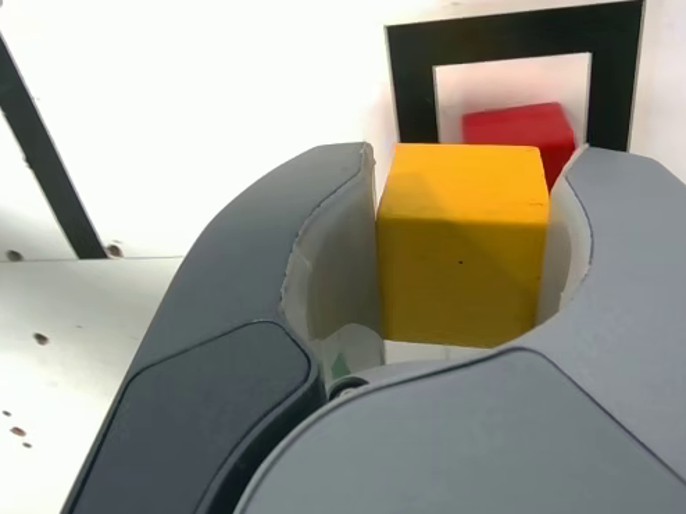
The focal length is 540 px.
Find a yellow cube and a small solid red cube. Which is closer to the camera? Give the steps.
Yellow cube: pixel (492, 245), depth ≈ 12.2 cm
Small solid red cube: pixel (542, 127), depth ≈ 20.7 cm
Depths: 12.2 < 20.7
Closer: yellow cube
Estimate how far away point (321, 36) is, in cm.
22.2
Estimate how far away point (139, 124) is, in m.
0.254
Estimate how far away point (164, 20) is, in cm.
22.7
